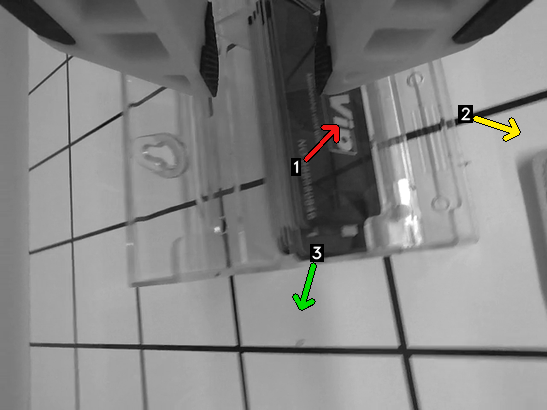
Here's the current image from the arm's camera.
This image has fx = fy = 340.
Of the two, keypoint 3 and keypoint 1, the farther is keypoint 3.
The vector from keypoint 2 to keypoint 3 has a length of 132 mm.
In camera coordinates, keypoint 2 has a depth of 138 mm.
